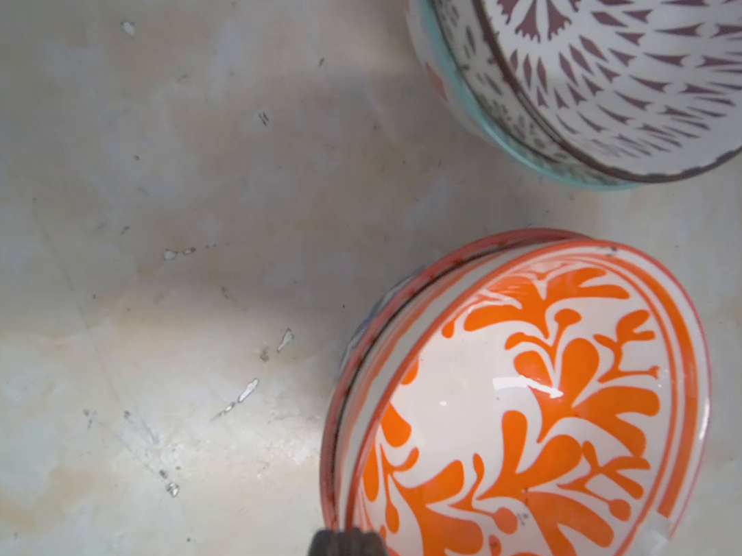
Test item: indicate whether the orange-scroll bowl @ (524, 453) is located left or right of the gripper.
Answer:
Easy: right.
How far ahead of the fingertips is the orange-scroll bowl @ (524, 453), measured along the gripper's pointing direction? Roughly is fine.
Answer:
About 2 inches, forward only.
